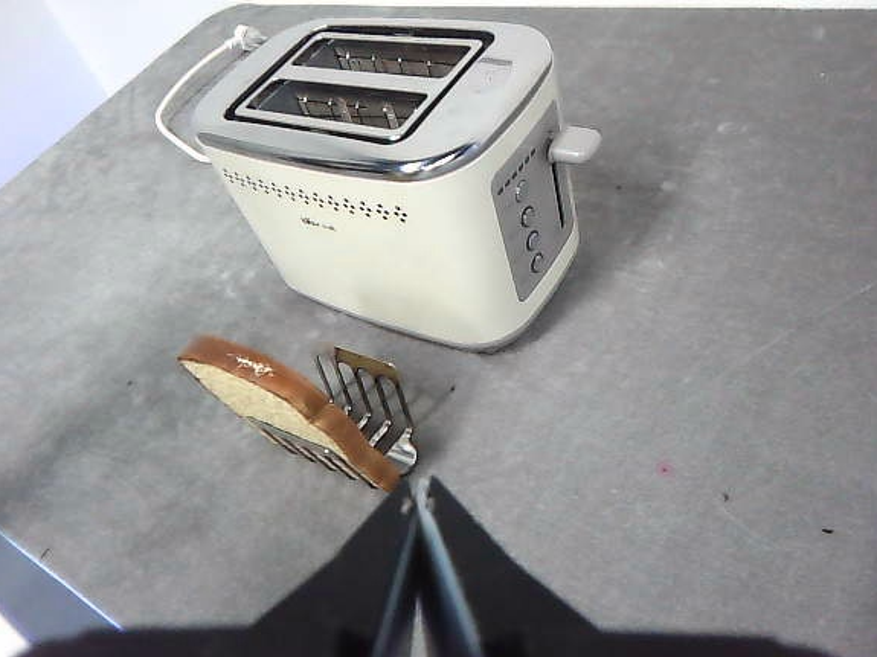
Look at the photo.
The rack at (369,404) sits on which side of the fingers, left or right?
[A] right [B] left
[B] left
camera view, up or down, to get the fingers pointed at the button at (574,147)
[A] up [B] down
[A] up
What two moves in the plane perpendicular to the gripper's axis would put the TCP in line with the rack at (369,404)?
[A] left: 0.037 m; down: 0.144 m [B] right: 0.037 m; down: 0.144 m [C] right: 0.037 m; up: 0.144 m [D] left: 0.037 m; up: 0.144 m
[A] left: 0.037 m; down: 0.144 m
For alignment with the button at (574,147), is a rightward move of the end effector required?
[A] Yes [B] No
[A] Yes
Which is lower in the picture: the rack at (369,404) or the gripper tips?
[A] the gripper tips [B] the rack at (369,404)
[A] the gripper tips
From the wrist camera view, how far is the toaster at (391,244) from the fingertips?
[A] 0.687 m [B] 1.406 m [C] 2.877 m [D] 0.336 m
[D] 0.336 m
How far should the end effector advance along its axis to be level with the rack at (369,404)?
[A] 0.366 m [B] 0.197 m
[A] 0.366 m
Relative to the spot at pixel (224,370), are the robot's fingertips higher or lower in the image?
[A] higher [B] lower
[B] lower
